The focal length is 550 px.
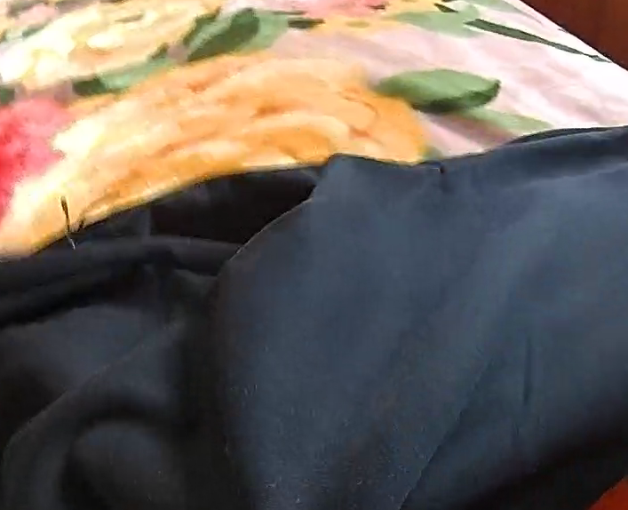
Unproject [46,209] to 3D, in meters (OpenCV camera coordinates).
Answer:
(-0.186, -0.041, 0.360)

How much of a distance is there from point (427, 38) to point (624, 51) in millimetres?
842

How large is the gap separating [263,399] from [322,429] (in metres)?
0.016

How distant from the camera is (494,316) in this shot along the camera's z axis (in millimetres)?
139

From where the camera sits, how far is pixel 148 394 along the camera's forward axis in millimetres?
156

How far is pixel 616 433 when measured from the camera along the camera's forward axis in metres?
0.130

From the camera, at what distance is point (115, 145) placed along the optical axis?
40.4 centimetres

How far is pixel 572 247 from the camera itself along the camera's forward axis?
0.158 m

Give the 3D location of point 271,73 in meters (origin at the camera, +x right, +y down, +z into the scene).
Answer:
(-0.035, -0.159, 0.460)

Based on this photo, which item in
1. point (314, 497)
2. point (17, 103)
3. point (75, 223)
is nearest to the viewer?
point (314, 497)

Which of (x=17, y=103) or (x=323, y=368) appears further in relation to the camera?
(x=17, y=103)

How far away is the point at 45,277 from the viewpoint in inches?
9.52

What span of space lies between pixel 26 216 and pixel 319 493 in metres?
0.335

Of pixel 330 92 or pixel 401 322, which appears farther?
pixel 330 92

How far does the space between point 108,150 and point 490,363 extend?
0.350 meters

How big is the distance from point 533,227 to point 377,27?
1.382 feet

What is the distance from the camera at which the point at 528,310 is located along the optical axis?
5.66 inches

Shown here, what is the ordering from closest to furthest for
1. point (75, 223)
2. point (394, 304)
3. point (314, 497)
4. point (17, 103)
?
point (314, 497), point (394, 304), point (75, 223), point (17, 103)

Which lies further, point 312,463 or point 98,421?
point 98,421

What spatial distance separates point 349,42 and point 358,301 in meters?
0.415

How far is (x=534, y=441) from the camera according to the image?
0.408 feet

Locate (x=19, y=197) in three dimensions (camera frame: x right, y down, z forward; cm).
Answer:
(-21.6, -5.4, 37.2)

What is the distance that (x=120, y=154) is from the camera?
39.5cm
